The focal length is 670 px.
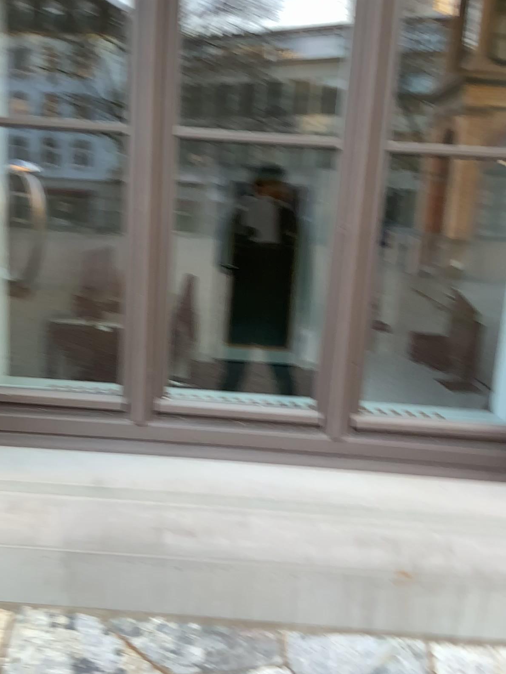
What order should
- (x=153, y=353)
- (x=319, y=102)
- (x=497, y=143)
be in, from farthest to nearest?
(x=497, y=143) → (x=153, y=353) → (x=319, y=102)

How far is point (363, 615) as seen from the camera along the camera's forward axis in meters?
1.69

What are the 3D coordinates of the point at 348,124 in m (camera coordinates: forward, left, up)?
(1.78, -0.25, 0.56)

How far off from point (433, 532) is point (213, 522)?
563 millimetres

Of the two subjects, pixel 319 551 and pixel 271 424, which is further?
pixel 271 424

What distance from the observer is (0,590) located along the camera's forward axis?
66.9 inches

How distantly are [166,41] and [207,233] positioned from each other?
0.51 meters

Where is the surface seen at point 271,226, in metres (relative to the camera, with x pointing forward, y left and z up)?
(1.88, -0.05, 0.31)

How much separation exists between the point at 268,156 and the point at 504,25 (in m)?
2.82

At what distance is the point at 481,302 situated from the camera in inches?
157

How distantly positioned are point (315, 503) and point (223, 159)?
3.15 ft

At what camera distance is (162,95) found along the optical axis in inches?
70.5

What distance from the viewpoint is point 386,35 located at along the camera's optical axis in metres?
1.79

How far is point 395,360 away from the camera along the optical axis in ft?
13.2

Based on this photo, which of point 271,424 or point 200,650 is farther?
point 271,424

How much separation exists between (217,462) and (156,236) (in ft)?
2.12

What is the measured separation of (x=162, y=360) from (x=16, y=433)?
469 mm

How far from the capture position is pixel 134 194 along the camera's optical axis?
1.84 metres

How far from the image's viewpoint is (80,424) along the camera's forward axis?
1960mm

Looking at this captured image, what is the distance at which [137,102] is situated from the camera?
180 centimetres

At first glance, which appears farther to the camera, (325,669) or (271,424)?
(271,424)

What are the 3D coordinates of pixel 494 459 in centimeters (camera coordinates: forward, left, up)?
(199, -71, -36)

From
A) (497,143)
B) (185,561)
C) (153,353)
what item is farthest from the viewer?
(497,143)
